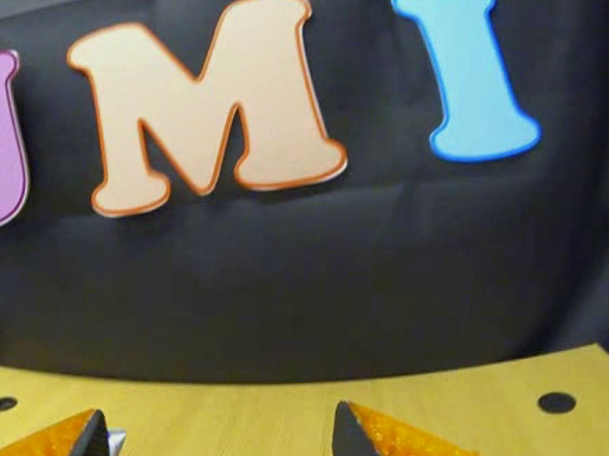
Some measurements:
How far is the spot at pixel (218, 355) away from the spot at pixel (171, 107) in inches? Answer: About 15.9 inches apart.
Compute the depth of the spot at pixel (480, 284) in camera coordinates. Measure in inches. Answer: It's 23.2 inches away.
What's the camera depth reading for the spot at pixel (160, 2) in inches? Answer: I'd say 21.6 inches.
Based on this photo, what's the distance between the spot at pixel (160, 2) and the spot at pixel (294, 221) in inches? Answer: 16.2 inches
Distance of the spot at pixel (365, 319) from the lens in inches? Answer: Its depth is about 23.8 inches.
